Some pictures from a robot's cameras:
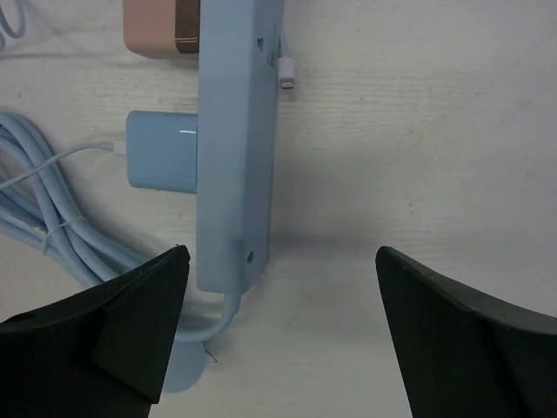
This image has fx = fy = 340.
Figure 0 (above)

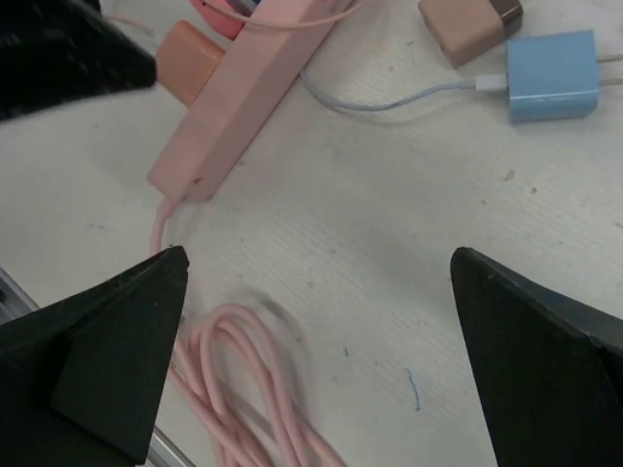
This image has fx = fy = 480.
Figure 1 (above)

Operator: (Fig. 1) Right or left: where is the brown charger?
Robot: Right
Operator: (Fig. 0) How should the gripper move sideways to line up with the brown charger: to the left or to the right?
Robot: Left
